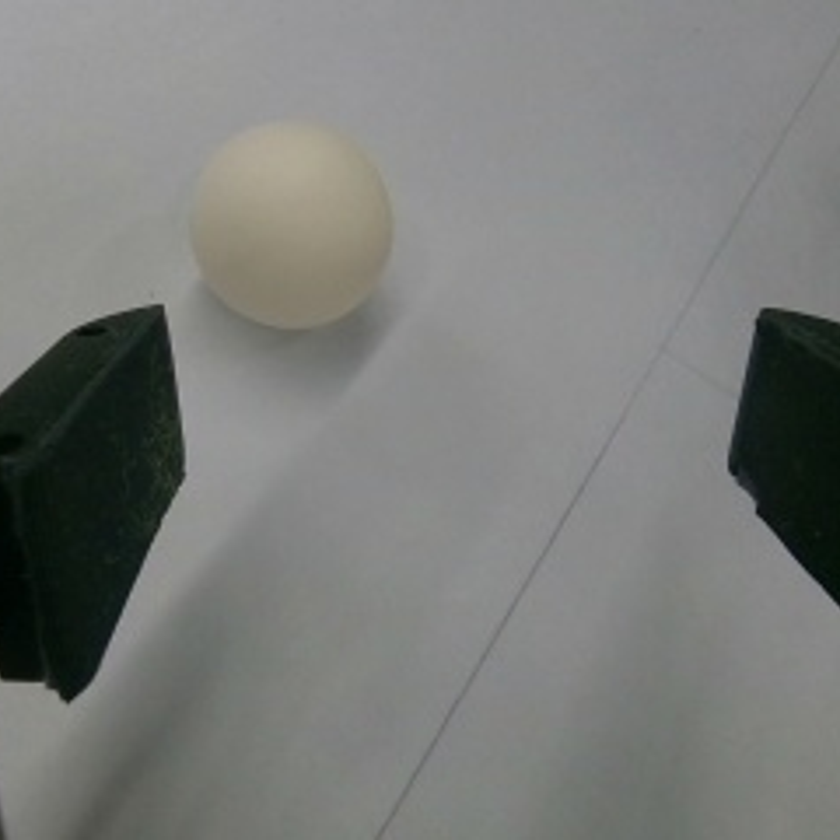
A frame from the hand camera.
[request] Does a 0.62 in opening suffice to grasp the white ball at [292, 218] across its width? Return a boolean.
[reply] false
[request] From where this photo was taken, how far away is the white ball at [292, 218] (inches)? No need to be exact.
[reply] 5 in
